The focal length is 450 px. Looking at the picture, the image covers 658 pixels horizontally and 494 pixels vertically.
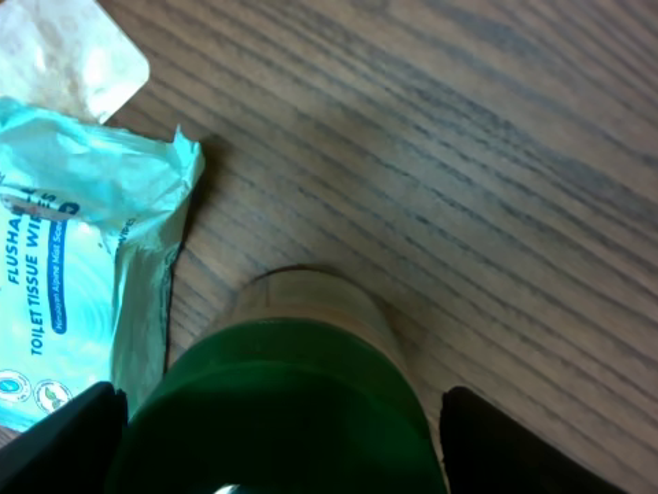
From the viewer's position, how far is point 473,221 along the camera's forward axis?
0.516 feet

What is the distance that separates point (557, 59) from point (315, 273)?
0.106m

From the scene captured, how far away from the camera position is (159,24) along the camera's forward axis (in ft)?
0.491

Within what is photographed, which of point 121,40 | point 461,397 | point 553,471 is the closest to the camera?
point 553,471

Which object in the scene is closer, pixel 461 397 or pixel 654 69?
pixel 461 397

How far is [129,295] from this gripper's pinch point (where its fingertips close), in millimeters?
69

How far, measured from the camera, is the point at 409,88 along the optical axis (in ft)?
0.498

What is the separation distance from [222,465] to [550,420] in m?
0.138

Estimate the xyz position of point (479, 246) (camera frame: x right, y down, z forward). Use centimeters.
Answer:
(5.1, 0.0, 15.8)

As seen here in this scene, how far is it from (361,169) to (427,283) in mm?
46

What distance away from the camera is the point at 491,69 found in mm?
151

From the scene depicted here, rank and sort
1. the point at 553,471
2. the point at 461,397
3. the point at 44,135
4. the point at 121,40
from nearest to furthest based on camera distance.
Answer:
the point at 553,471
the point at 461,397
the point at 44,135
the point at 121,40

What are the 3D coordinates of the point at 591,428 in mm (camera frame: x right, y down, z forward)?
(93, 65, 166)

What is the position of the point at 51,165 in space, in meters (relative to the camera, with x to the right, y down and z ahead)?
(-0.083, -0.024, 0.126)

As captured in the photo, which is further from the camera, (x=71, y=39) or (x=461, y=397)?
(x=71, y=39)

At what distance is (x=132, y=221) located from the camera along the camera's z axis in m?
0.122

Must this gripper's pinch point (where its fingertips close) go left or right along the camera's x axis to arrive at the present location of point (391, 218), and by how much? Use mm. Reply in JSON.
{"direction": "right", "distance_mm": 29}

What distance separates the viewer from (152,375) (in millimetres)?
156

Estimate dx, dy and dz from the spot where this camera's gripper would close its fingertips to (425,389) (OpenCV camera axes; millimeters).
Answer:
(43, 17, 70)

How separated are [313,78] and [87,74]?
0.259 feet

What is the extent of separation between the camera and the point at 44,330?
135mm

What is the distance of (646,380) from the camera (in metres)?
0.164

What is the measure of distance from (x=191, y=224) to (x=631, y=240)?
0.152 m

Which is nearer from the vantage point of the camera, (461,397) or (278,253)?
(461,397)

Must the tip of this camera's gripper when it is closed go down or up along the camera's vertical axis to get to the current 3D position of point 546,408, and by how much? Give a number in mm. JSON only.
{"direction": "down", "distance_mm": 23}

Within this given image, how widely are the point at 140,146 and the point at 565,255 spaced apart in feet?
0.478

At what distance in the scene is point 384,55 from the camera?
0.493 feet
